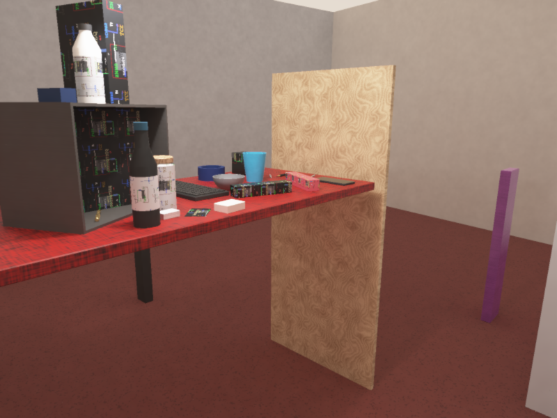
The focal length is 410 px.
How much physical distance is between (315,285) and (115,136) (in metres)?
1.179

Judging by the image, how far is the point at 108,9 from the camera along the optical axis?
956 millimetres

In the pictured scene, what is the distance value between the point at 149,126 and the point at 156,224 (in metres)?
0.368

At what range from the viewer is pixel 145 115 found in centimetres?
116.3

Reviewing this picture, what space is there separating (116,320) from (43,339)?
36.9 cm

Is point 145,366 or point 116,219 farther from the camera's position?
point 145,366

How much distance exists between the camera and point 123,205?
110.4 centimetres

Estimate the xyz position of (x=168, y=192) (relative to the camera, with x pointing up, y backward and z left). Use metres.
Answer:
(0.041, -1.036, 0.276)

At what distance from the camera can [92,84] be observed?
942 mm

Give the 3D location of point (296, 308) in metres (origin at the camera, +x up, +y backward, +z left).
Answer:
(-0.492, -2.031, -0.087)

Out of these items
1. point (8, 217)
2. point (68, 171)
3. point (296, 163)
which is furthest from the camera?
point (296, 163)

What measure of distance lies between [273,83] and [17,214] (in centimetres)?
126.9

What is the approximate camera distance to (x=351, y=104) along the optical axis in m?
1.635

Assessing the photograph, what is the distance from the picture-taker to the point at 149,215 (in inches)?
36.09

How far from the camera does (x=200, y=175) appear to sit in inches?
60.53

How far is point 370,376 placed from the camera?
1.794m

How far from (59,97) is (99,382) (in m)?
1.455

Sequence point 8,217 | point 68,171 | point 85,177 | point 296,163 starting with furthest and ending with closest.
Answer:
point 296,163, point 85,177, point 8,217, point 68,171

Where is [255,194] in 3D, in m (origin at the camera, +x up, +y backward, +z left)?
(0.044, -1.268, 0.072)

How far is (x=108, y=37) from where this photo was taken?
0.964 meters

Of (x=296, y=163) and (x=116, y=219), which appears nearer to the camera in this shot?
(x=116, y=219)

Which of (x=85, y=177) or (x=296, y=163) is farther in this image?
(x=296, y=163)

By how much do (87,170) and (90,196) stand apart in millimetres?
67
